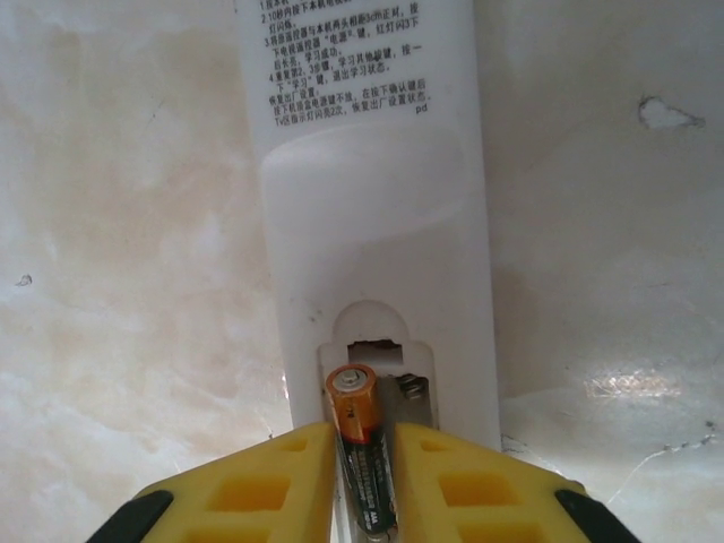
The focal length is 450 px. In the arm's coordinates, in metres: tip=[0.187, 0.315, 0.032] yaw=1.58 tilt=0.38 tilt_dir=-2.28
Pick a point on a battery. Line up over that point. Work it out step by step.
Battery: at (351, 384)
Going straight down, the gripper lands at: (365, 444)
Offset right in the image ≈ -0.003 m
Offset up in the image ≈ 0.013 m
Image right, in the arm's axes = (cos(yaw), sin(yaw)) = (cos(1.58), sin(1.58)) = (-0.009, 1.000)
Image up, in the arm's axes = (-sin(yaw), cos(yaw)) = (-1.000, -0.009)
Move = offset right * image right + offset up * image up = -0.003 * (-0.009, 1.000) + 0.013 * (-1.000, -0.009) = (-0.013, -0.003) m
New position = tip + move = (0.187, 0.315) + (-0.013, -0.003) = (0.174, 0.312) m
Distance to move = sqrt((-0.013)^2 + (-0.003)^2) = 0.013 m
Already lined up (within 0.02 m)? 0.013 < 0.02, so yes
